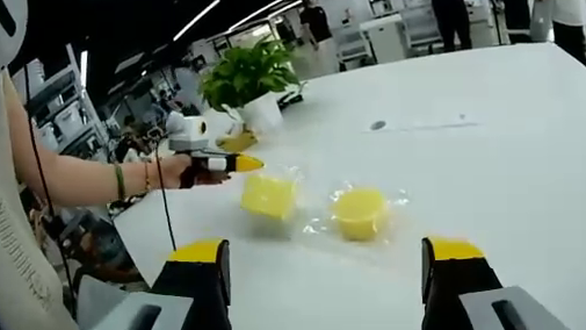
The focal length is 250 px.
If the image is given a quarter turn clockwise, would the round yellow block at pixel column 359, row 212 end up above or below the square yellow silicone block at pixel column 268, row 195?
below
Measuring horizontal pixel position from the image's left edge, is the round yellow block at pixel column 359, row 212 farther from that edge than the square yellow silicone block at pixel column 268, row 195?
yes
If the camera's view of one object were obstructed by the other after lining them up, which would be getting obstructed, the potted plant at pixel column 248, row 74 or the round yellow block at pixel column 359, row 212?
the potted plant
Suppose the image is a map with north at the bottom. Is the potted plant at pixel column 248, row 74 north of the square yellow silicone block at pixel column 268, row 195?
no
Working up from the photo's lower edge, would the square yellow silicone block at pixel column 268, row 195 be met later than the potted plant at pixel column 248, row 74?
no
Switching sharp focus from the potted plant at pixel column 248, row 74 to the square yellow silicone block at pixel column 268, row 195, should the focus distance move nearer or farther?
nearer
